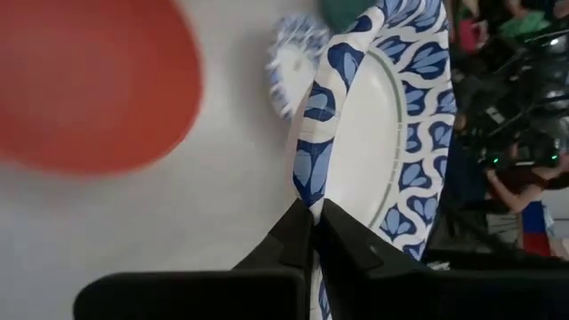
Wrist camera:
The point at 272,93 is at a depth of 13.4 inches.
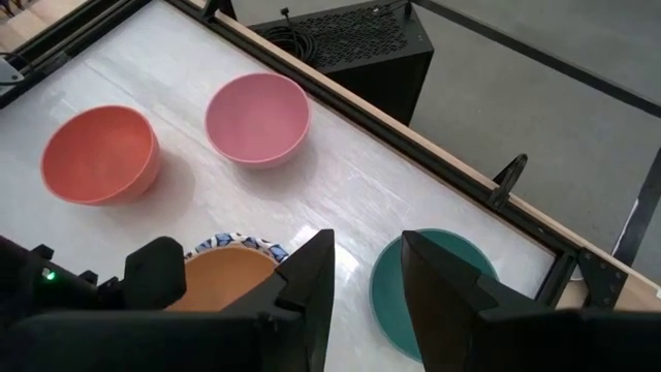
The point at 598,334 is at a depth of 1.4 inches.
